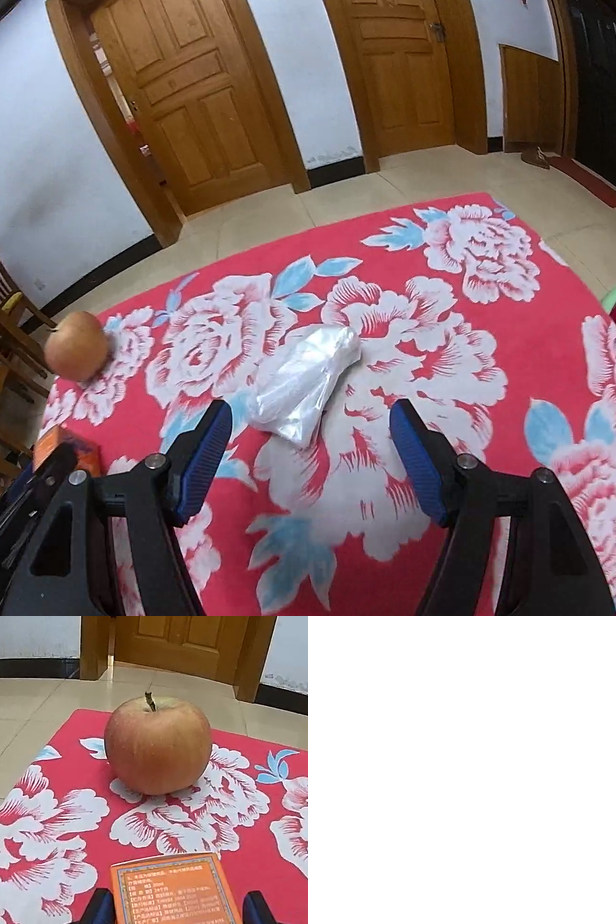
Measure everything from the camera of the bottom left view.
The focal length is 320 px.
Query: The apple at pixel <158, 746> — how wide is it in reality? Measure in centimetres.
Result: Maybe 6.7 centimetres.
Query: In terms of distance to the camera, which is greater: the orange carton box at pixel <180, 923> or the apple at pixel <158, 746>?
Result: The apple is farther.
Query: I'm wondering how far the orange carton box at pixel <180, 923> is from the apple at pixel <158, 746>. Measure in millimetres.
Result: Looks like 106 millimetres.
